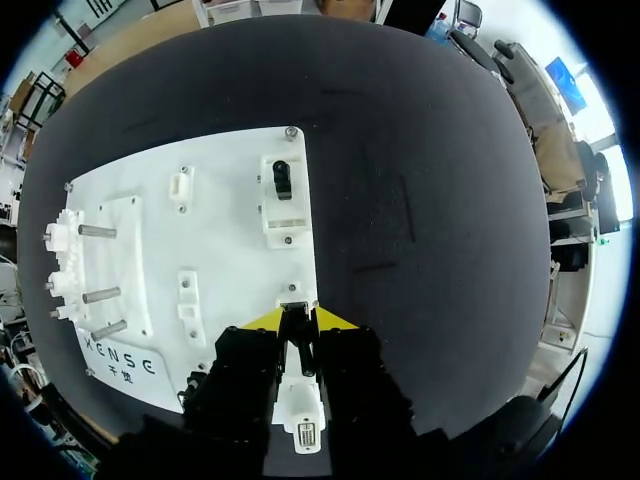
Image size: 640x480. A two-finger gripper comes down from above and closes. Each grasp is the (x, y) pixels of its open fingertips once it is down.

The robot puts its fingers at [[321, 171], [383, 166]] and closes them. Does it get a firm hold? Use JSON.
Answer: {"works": false, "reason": "misses"}

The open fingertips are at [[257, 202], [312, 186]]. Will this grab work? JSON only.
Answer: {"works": true}

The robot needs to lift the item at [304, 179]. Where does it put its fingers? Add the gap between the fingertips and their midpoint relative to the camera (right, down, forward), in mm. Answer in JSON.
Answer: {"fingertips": [[245, 178], [324, 198]], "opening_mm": 49, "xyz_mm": [-14, -27, 123]}

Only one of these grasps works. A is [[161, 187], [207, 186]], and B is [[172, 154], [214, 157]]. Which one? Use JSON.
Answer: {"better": "A", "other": "misses"}

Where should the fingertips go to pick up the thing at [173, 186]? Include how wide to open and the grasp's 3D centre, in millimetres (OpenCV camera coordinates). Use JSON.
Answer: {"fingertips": [[165, 191], [202, 187]], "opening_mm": 34, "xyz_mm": [-94, -33, 136]}

